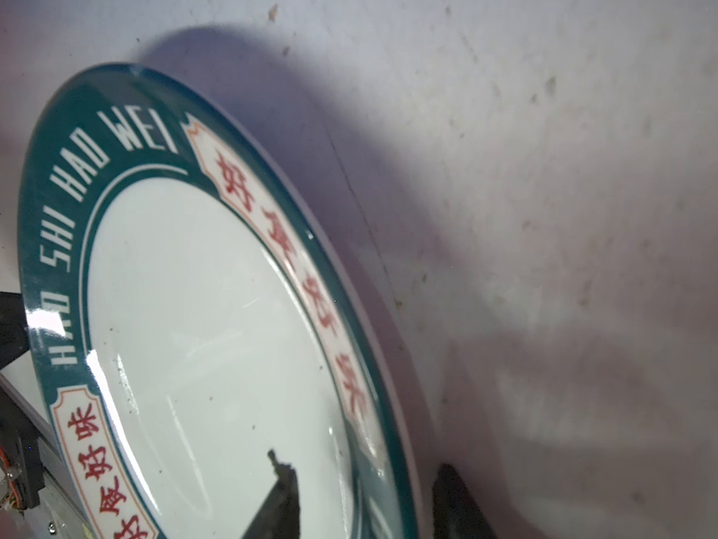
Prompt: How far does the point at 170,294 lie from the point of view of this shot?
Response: 5.3 in.

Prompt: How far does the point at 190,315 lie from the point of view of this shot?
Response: 5.2 in.

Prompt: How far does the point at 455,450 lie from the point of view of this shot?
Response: 3.6 in.

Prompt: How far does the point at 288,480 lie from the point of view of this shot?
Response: 3.5 in.

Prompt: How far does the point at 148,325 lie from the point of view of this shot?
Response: 5.9 in.

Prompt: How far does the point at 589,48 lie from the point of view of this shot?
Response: 2.3 in.

